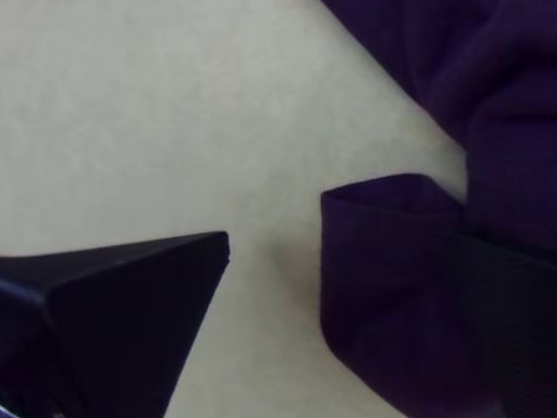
Check whether the distance from the camera to point (458, 189) is below 7 cm.
A: No B: Yes
Answer: A
Compute the depth of point (349, 84) in camera coordinates.
A: 4.4 cm B: 2.7 cm C: 7.2 cm D: 11.8 cm
Answer: D
distance from camera to point (171, 265)?
A: 2.4 cm B: 5.4 cm C: 8.1 cm D: 3.6 cm
Answer: C
I'd like the distance from the camera to point (478, 194).
A: 4.3 cm B: 8.9 cm
Answer: B
From the camera's point of view, is point (161, 142) more than 7.5 cm away?
A: Yes B: No
Answer: A
In this picture, how far from the camera is point (119, 235)?
A: 4.2 cm B: 8.0 cm C: 2.2 cm D: 15.2 cm
Answer: D
